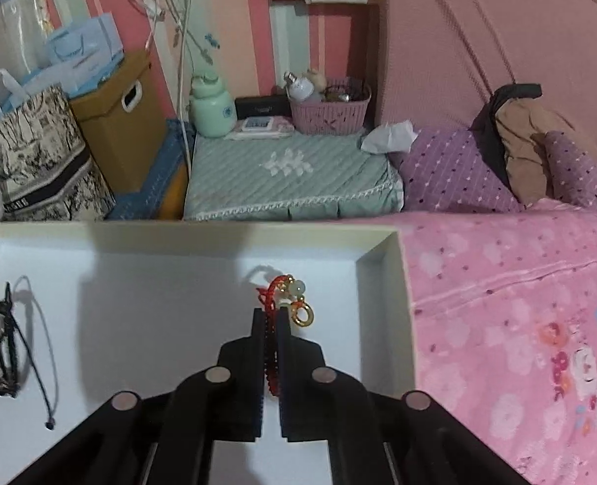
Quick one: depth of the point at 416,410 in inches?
The camera is 2.6 inches from the point at 416,410.
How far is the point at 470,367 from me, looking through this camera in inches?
Depth: 5.4 inches.
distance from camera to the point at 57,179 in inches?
Looks like 14.9 inches.
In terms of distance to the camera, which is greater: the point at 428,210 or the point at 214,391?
Looks like the point at 428,210.
